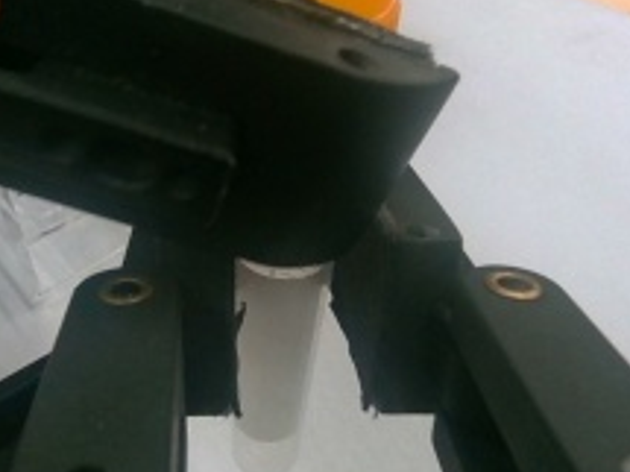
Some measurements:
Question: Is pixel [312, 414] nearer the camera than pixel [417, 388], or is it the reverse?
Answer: pixel [417, 388]

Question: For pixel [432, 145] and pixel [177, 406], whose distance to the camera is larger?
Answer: pixel [432, 145]

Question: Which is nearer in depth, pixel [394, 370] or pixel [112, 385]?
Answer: pixel [112, 385]

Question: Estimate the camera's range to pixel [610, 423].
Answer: 0.065 meters

